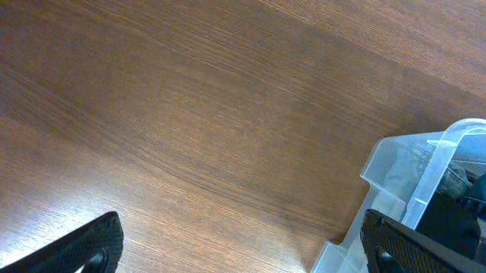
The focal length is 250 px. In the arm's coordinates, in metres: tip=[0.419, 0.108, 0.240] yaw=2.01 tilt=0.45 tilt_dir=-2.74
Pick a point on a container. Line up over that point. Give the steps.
Container: pixel (411, 158)
Spot straight below the gripper: (239, 159)
Error right in the picture ≈ 0.196 m
Error up in the picture ≈ 0.010 m
Picture right, in the arm's axes = (cos(yaw), sin(yaw)) = (cos(2.01), sin(2.01)) = (-0.425, 0.905)
Picture up, in the arm's axes = (-sin(yaw), cos(yaw)) = (-0.905, -0.425)
Move = error right × picture right + error up × picture up = 0.196 × (-0.425, 0.905) + 0.010 × (-0.905, -0.425) = (-0.092, 0.173) m
Goal = tip + move = (0.419, 0.108) + (-0.092, 0.173) = (0.327, 0.281) m
Length of the move = √((-0.092)² + 0.173²) = 0.196 m
Lined up before moving (within 0.02 m)? 0.196 ≥ 0.02, so no
